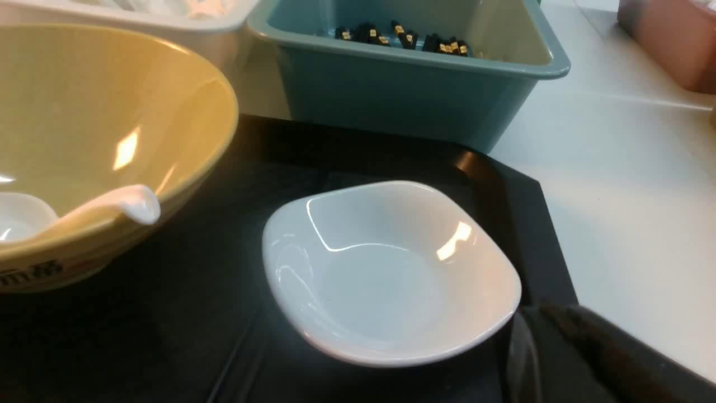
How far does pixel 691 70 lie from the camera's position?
21.76 inches

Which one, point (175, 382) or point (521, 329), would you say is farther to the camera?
point (175, 382)

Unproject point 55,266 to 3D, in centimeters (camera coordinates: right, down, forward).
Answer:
(-12.4, 2.2, 20.1)

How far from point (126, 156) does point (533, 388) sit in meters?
0.320

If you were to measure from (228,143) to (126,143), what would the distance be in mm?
131

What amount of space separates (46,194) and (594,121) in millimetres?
458

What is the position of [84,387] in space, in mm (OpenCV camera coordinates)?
(-130, 81, 233)

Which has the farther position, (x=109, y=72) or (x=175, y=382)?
(x=109, y=72)

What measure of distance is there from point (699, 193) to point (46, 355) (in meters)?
0.458

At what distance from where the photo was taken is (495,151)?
1.418 feet

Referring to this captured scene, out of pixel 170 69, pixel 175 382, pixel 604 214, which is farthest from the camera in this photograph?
pixel 604 214

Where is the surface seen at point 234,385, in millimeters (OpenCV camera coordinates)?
(-64, 83, 242)

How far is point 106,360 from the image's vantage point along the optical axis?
245mm

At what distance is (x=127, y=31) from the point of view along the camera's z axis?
0.333 metres

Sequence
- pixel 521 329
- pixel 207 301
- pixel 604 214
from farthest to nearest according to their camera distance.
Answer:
pixel 604 214 > pixel 207 301 > pixel 521 329

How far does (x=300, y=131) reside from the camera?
1.328 feet

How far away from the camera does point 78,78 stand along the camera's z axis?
1.087 feet

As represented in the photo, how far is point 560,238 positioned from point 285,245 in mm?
192

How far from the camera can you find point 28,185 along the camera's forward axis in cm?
32.2

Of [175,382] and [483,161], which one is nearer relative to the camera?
[175,382]

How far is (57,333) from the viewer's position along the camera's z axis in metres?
0.254

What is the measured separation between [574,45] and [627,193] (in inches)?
12.53

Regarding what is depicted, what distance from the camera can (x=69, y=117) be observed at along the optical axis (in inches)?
13.06
